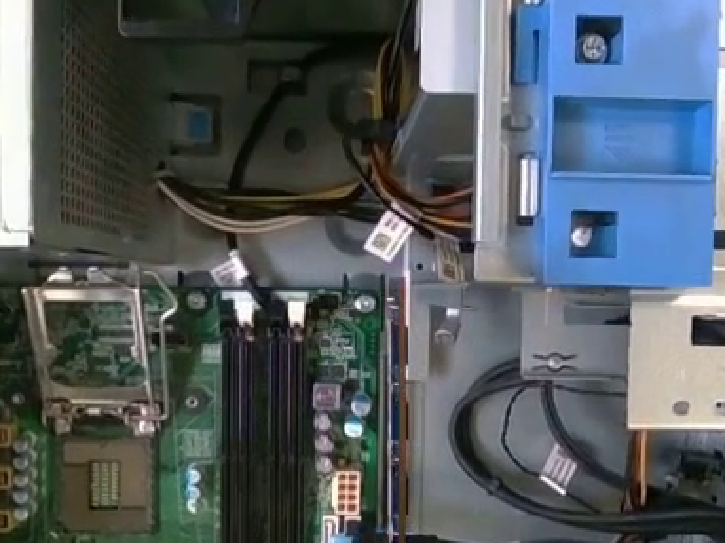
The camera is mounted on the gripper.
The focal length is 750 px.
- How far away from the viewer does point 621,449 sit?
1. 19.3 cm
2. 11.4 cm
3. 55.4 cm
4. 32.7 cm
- 4. 32.7 cm
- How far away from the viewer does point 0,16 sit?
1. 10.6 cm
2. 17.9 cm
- 2. 17.9 cm
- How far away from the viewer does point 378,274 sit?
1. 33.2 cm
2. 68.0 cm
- 1. 33.2 cm
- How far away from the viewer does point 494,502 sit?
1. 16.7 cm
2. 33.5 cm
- 2. 33.5 cm
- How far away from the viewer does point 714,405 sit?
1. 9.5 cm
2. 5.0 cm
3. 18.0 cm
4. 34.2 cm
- 3. 18.0 cm
